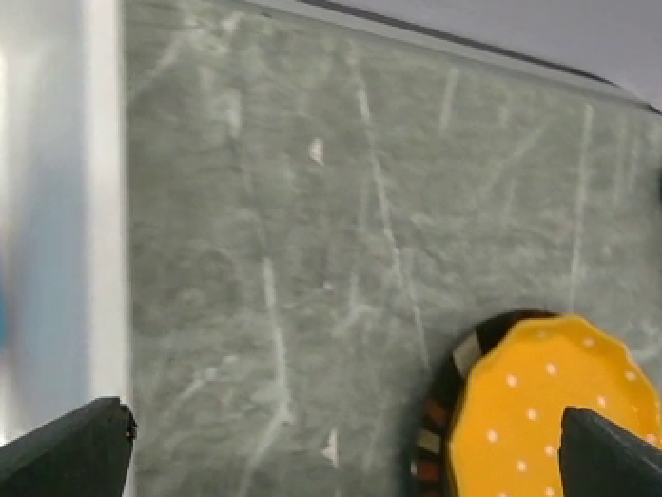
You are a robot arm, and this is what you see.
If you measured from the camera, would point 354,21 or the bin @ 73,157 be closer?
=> That would be the bin @ 73,157.
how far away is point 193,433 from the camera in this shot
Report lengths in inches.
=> Estimated at 16.6 inches.
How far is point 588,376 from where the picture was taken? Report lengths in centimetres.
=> I'd say 52.2 centimetres.
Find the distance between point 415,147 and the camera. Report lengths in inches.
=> About 21.9 inches.
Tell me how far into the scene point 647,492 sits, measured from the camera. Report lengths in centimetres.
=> Somewhere near 9.6 centimetres.
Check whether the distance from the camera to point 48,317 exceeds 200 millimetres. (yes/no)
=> Yes.
